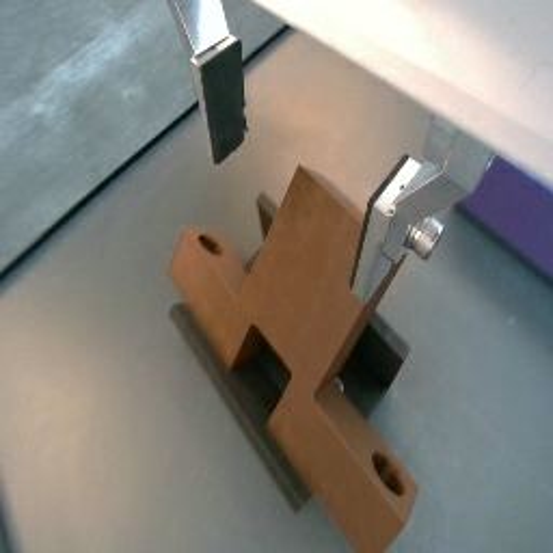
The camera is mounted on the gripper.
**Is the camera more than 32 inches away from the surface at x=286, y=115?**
No

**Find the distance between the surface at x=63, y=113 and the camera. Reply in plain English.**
The camera sees the surface at x=63, y=113 at a depth of 11.6 inches.

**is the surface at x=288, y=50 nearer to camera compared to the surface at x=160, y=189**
No

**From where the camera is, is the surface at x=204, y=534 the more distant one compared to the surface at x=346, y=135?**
No

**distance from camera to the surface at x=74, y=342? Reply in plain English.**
In camera coordinates, the surface at x=74, y=342 has a depth of 10.2 inches.

